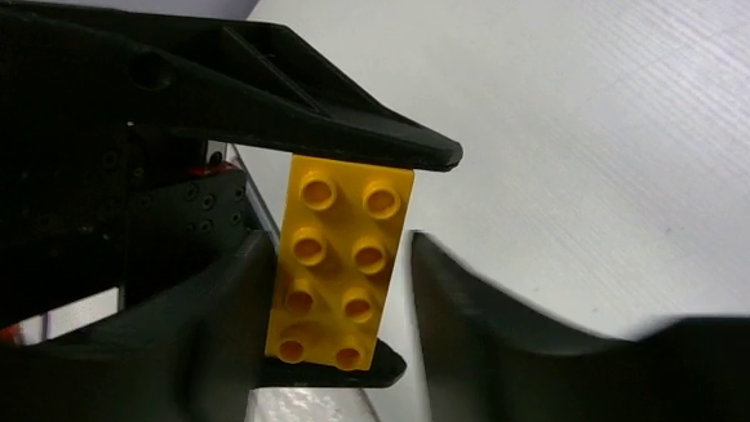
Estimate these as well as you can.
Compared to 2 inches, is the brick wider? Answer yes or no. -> No.
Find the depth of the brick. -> 5.4 inches.
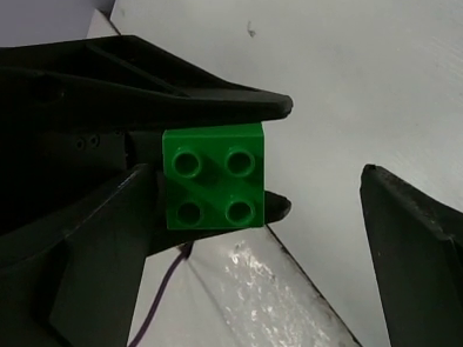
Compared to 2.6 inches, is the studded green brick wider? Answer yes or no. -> No.
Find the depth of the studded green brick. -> 5.8 inches.
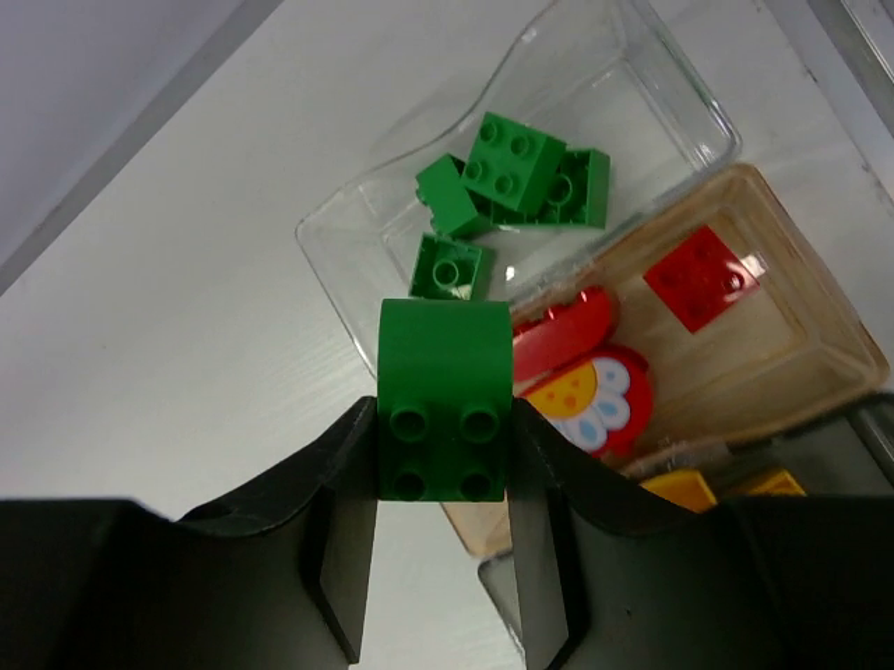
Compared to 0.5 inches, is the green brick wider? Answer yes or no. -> Yes.
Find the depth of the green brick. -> 5.0 inches.
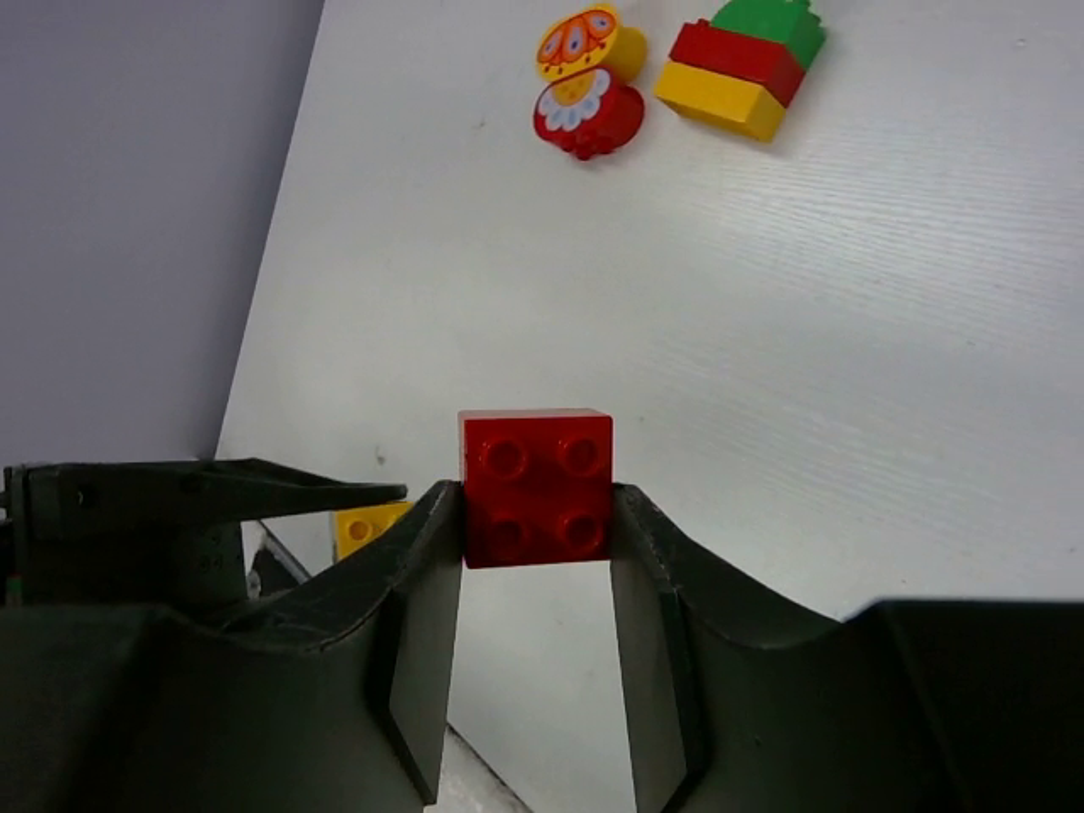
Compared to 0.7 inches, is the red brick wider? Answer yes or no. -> Yes.
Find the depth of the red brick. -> 5.5 inches.
